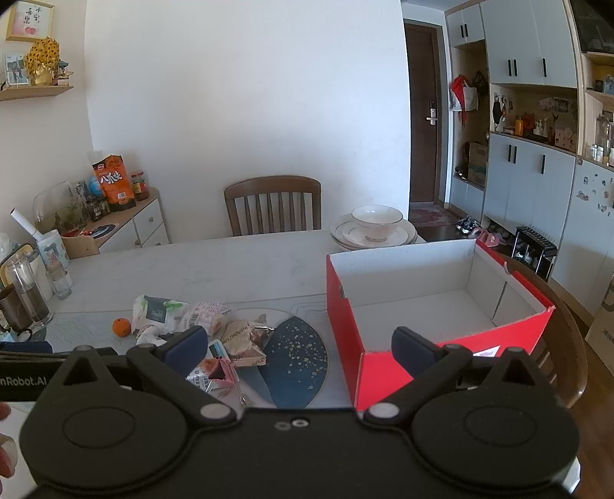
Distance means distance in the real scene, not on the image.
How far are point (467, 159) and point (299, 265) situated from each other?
2709mm

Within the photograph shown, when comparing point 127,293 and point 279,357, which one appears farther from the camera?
point 127,293

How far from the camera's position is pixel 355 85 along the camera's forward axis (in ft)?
3.66

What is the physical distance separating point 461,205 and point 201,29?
2811 mm

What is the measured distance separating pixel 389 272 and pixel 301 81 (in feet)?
3.48

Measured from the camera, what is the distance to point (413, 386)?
65 millimetres

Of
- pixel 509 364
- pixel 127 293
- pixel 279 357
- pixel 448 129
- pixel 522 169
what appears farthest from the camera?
pixel 448 129

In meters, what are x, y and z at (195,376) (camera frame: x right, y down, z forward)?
(-0.144, 0.156, 0.347)

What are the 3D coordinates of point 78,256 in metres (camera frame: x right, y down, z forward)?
(-0.760, -0.019, 0.755)

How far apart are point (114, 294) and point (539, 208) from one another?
2422 mm

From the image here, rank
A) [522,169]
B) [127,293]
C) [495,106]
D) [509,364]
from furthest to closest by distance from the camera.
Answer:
[495,106] → [522,169] → [127,293] → [509,364]

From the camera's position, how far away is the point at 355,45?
1.02 metres

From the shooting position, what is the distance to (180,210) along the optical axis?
1.34 meters

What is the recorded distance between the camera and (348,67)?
3.523 feet

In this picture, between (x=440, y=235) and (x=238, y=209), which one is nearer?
(x=238, y=209)

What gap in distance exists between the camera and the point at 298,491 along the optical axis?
3.5 cm

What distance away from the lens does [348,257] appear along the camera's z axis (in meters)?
0.43

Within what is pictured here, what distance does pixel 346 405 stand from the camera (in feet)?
1.02

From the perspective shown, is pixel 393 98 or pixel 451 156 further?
pixel 451 156

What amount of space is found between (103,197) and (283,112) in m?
0.92

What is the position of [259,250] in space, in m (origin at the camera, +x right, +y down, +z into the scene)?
(-0.102, -0.028, 0.692)

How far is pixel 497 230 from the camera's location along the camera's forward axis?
2.18 metres

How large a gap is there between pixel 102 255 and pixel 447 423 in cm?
97.6
